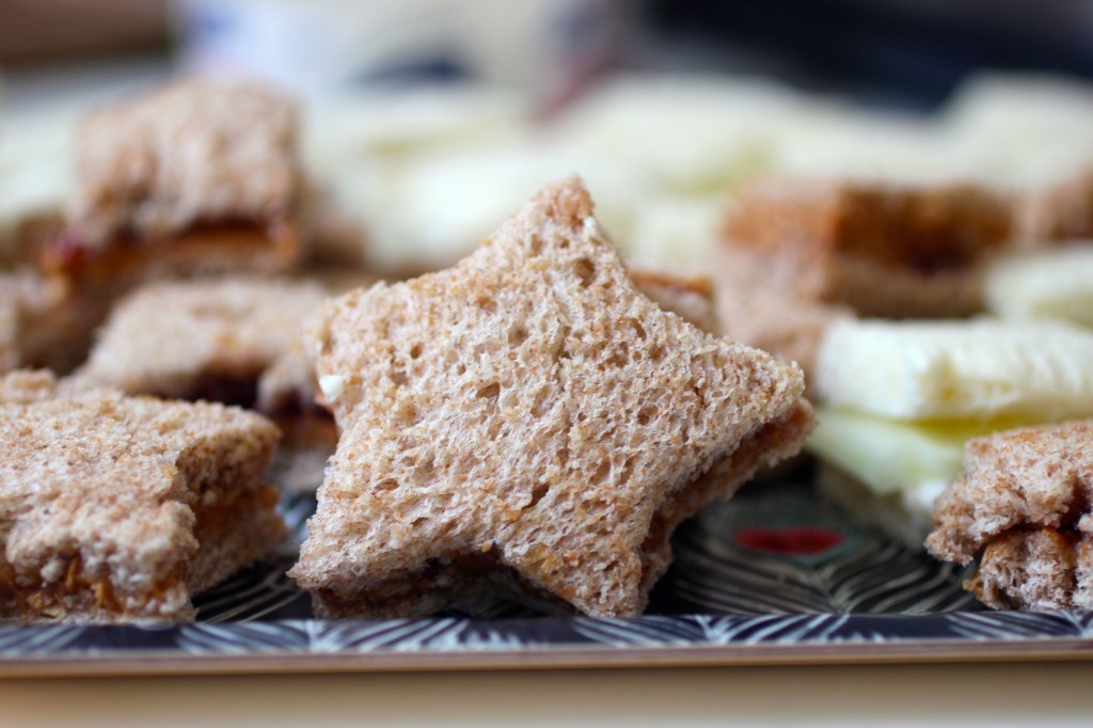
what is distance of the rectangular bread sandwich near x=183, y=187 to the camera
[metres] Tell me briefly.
It's 0.262 metres away.

